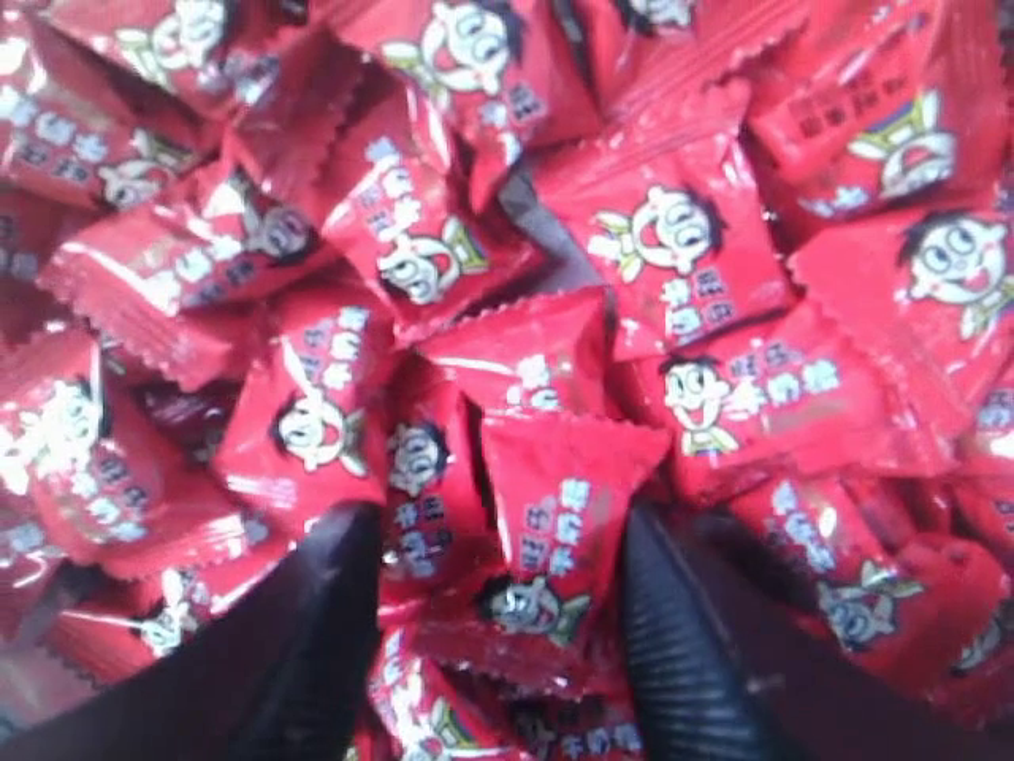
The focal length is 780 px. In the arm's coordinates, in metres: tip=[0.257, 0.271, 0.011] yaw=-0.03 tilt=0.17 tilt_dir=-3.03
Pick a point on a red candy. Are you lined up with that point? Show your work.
Red candy: at (301, 451)
Where the gripper would land: (501, 554)
Error right in the image: about -0.030 m
Error up in the image: about 0.017 m
Image right, in the arm's axes = (cos(yaw), sin(yaw)) = (cos(-0.03), sin(-0.03)) = (1.000, -0.030)
Image up, in the arm's axes = (-sin(yaw), cos(yaw)) = (0.030, 1.000)
Move = error right * image right + error up * image up = -0.030 * (1.000, -0.030) + 0.017 * (0.030, 1.000) = (-0.029, 0.018) m
New position = tip + move = (0.257, 0.271) + (-0.029, 0.018) = (0.228, 0.289) m
Length of the move = sqrt((-0.029)^2 + 0.018^2) = 0.034 m
Lined up (within 0.02 m)? 0.034 >= 0.02, so no
